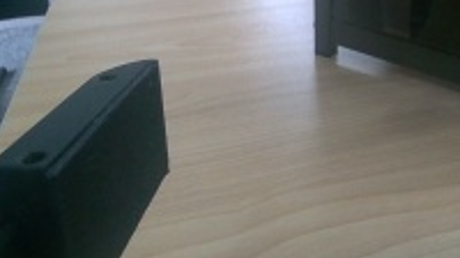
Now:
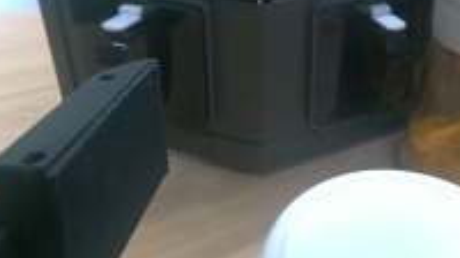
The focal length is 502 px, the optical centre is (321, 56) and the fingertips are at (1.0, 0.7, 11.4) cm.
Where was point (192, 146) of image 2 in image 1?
[444, 69]
